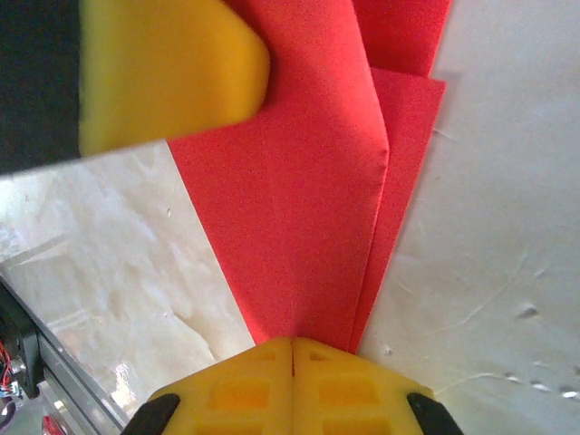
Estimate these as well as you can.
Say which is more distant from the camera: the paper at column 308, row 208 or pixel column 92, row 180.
pixel column 92, row 180
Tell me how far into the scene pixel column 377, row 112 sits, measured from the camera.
6.7 centimetres
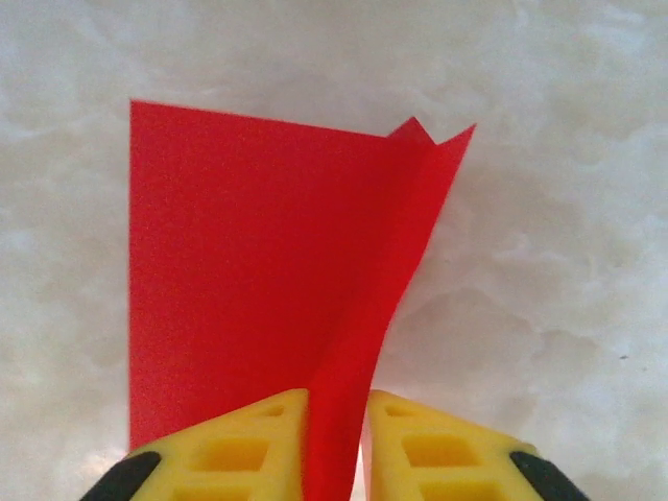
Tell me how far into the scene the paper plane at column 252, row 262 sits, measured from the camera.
12.3 centimetres
